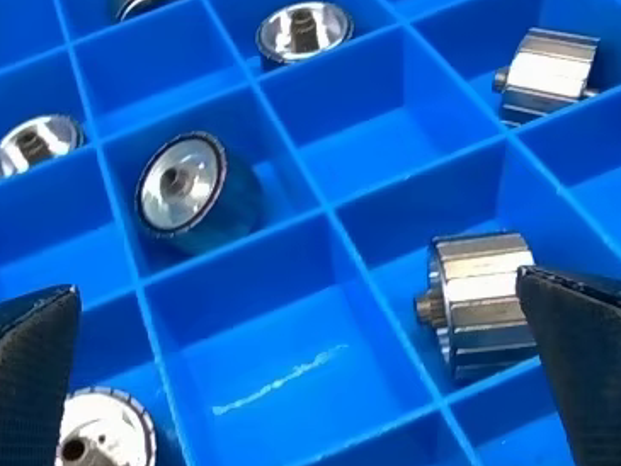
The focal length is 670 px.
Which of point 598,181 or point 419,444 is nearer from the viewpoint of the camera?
point 419,444

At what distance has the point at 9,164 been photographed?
0.697 feet

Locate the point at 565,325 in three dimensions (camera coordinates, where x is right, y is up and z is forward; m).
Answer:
(0.034, -0.013, 0.096)

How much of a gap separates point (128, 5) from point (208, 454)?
17.0 cm

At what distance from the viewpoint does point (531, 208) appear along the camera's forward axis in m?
0.182

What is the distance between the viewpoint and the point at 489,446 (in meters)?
0.169

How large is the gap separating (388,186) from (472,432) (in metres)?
0.062

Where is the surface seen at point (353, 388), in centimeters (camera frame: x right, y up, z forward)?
(1.1, -4.1, 18.1)

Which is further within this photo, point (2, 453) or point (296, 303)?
point (296, 303)

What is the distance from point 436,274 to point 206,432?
7.0 centimetres

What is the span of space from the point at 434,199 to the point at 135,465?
0.103 meters

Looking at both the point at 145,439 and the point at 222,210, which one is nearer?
the point at 145,439

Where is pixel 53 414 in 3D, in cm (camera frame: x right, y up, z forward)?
(-3.5, -2.5, 8.8)

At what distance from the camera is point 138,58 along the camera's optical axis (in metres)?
0.240

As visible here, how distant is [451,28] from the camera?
220 mm

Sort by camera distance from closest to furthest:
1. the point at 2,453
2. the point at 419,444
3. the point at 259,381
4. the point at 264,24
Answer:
the point at 2,453 → the point at 419,444 → the point at 259,381 → the point at 264,24

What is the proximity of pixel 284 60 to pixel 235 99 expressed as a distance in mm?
30

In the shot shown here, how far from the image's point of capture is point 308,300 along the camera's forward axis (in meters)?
0.196

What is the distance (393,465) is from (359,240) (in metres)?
0.060

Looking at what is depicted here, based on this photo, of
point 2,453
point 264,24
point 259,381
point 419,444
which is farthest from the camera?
point 264,24

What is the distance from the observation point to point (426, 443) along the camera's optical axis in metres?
0.151

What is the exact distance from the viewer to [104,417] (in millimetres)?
156

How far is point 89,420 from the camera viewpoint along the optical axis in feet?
0.510
